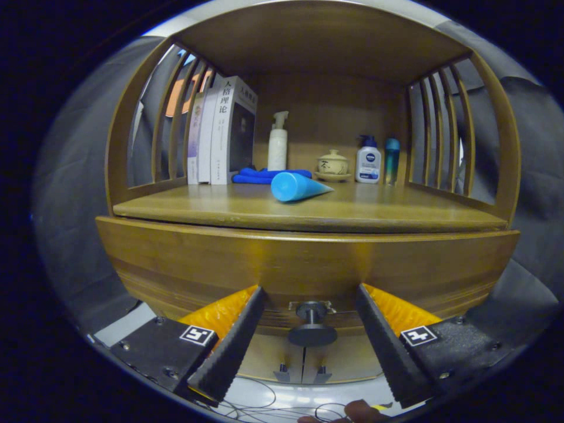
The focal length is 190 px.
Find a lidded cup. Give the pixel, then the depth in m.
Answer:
[333,163], 0.380 m

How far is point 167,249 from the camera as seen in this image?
146mm

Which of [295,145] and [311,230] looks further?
[295,145]

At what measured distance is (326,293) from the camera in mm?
137

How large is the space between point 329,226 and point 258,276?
7.1 cm

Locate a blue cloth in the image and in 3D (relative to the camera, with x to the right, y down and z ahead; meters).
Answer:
(262, 174), at (-0.038, -0.080, 0.354)

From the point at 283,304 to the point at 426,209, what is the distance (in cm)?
18.5

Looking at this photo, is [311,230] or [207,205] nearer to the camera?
[311,230]

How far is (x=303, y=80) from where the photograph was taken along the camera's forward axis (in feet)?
1.29

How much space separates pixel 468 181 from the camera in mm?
186

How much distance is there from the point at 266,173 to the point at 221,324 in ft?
1.02

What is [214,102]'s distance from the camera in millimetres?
296

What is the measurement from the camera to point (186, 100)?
280mm

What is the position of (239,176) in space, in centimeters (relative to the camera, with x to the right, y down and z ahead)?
(-8.4, -7.7, 35.6)

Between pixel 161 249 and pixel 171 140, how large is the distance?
0.841 feet

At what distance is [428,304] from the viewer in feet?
0.43

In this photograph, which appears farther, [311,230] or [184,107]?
[184,107]

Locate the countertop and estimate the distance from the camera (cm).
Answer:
(403,212), 15.1 cm

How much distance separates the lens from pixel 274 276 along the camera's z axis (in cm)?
13.7

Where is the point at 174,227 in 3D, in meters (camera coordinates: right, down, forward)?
(-0.095, 0.015, 0.144)
